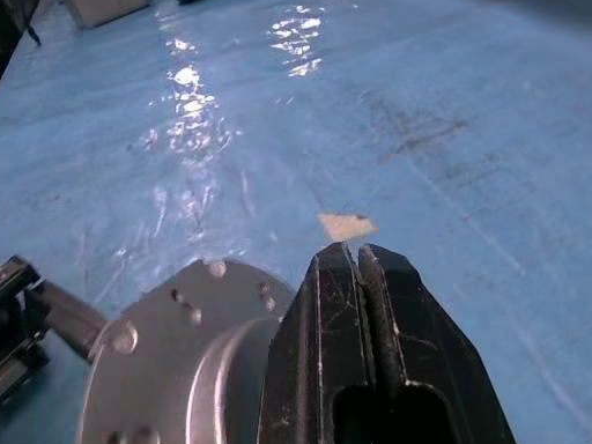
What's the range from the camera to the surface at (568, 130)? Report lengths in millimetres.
~265 mm
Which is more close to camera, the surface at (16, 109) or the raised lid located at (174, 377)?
The raised lid located at (174, 377)
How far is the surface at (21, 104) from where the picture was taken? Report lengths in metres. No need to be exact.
~0.50 m
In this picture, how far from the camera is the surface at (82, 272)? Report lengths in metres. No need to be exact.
~0.27 m
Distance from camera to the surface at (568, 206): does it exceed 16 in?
No
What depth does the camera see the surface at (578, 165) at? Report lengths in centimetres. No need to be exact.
~24 cm
